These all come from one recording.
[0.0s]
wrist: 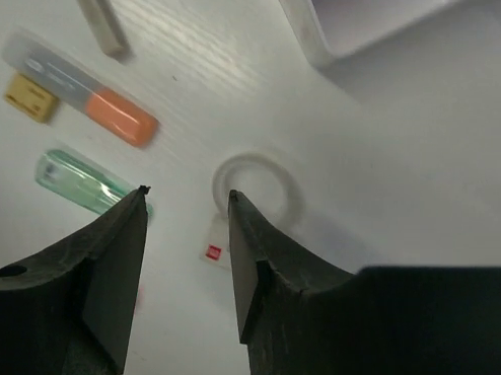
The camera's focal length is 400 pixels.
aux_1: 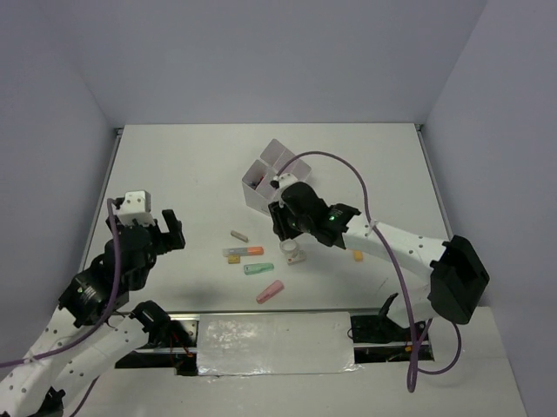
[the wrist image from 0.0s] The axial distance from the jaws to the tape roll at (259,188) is 6.9 cm.
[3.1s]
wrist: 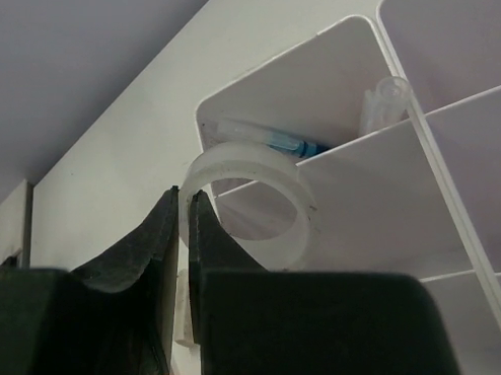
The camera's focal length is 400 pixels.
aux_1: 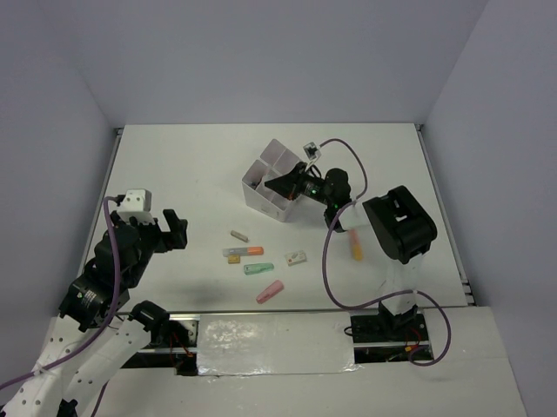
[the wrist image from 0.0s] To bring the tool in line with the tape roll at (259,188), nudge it right.
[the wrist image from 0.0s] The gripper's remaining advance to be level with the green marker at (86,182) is 7.5 cm.
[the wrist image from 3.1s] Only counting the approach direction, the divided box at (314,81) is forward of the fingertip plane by 6.3 cm.
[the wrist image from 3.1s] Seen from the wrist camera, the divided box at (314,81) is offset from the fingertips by 5.9 cm to the right.
